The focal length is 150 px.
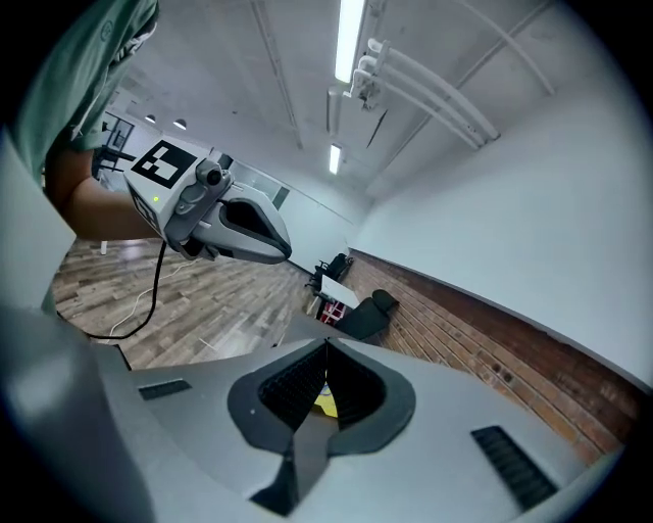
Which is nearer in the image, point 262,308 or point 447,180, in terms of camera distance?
point 447,180

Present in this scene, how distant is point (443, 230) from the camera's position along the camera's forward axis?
1.003 m

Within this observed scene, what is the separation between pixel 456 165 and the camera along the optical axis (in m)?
1.130

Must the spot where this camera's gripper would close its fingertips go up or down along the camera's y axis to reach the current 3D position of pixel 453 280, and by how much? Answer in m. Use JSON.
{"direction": "down", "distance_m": 0.045}

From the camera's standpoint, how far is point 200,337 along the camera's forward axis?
1.030 meters

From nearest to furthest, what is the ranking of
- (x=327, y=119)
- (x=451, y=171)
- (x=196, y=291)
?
(x=451, y=171)
(x=196, y=291)
(x=327, y=119)

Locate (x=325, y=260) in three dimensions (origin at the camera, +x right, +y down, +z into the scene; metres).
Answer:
(-0.058, -0.052, 4.693)

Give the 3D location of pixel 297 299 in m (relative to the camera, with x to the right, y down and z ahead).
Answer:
(-0.578, 0.704, 2.854)

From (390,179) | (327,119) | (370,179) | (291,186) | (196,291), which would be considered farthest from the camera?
(291,186)

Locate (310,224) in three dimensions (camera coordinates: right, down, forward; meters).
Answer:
(-0.526, -1.177, 4.621)

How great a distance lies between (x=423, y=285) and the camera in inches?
43.67

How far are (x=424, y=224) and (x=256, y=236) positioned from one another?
154.7 centimetres

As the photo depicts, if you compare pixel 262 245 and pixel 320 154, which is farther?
pixel 320 154

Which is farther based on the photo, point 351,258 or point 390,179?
point 351,258

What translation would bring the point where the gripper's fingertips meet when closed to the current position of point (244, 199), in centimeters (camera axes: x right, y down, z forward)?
(-9.2, -12.8, 5.7)

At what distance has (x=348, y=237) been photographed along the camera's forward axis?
462.2 centimetres

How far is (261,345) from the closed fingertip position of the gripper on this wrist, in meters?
1.656

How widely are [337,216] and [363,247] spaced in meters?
1.973

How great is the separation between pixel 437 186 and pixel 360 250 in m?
1.920

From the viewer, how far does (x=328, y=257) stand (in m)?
4.685

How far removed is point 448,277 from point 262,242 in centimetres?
99.1

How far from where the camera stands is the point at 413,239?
1373 millimetres

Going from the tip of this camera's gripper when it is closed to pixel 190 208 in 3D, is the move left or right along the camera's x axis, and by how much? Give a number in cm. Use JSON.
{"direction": "left", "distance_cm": 14.0}

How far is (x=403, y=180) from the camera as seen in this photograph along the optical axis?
8.719 feet

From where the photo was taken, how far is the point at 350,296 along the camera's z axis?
2.118m

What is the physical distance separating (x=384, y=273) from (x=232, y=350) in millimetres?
1866

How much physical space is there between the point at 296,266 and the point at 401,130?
4185 millimetres
